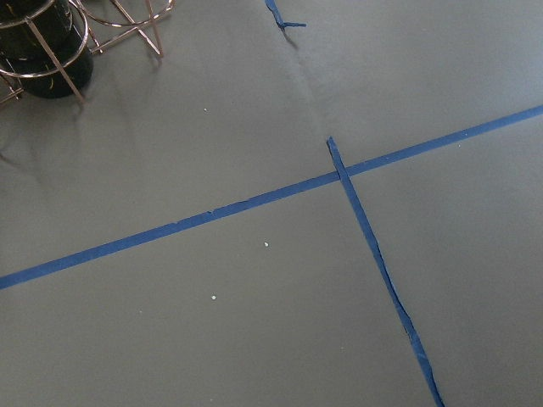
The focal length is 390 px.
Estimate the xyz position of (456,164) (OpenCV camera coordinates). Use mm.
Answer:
(190, -42, 405)

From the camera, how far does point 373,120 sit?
15.98 inches

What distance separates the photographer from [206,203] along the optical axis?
1.180ft

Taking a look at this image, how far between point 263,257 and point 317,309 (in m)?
0.066

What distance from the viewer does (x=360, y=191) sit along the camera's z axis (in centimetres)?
38.3

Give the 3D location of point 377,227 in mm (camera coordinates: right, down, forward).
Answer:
(101, 21, 375)

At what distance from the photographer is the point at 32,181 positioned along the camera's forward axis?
1.130 feet

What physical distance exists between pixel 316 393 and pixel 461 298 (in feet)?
0.529

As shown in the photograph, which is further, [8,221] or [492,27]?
[492,27]

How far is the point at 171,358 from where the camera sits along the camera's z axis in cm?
32.1

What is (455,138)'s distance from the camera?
16.27 inches

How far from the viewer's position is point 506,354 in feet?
1.174

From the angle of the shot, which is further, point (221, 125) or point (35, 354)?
point (221, 125)

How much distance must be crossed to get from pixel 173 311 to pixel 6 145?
0.691 ft

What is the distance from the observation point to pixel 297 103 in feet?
1.312

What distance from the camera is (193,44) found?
1.319ft

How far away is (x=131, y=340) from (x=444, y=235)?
29.9 centimetres

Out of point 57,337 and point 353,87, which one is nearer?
point 57,337

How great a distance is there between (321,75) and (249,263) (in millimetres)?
211

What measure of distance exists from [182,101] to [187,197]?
98 mm

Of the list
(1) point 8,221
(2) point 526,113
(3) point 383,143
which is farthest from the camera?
(2) point 526,113

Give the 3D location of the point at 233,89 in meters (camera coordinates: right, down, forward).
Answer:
(-0.038, -0.116, 0.394)

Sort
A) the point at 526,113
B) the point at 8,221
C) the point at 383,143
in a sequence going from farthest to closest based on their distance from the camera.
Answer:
the point at 526,113
the point at 383,143
the point at 8,221
